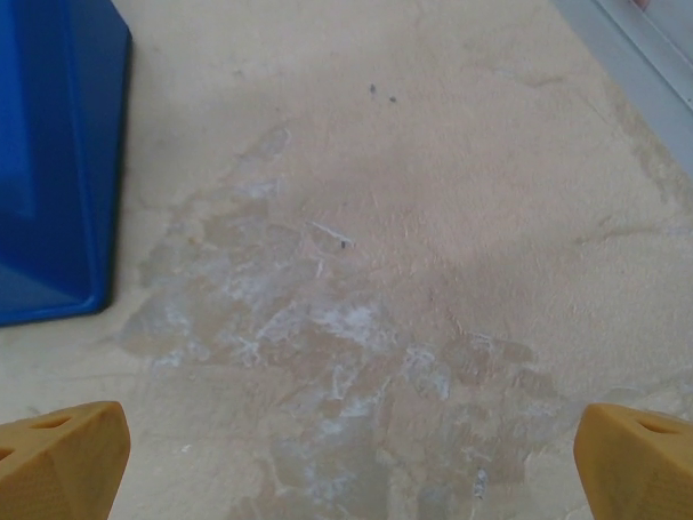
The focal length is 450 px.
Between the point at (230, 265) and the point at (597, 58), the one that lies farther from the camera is the point at (597, 58).
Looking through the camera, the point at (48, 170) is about 15cm away.
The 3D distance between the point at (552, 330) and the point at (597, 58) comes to 14cm.
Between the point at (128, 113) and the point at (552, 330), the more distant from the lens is the point at (128, 113).
